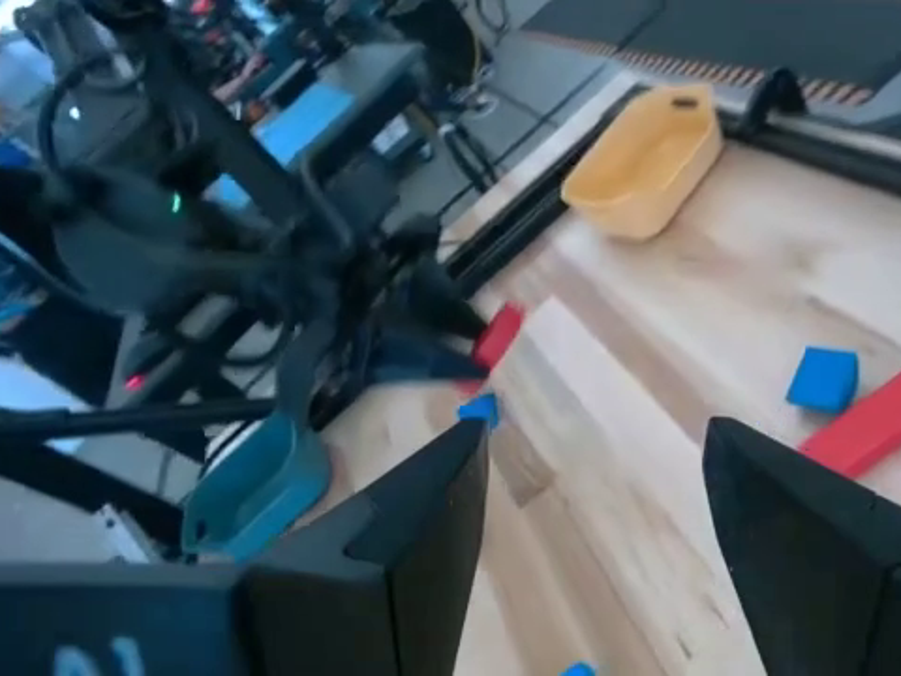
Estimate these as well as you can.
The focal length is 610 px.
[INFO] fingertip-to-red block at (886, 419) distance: 28 centimeters
